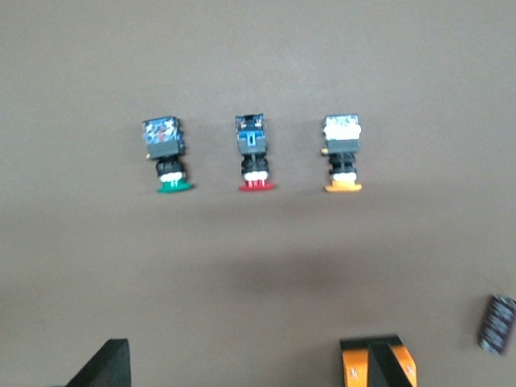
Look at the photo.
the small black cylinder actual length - 6.6cm
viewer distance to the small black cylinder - 45.7cm
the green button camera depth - 43.4cm
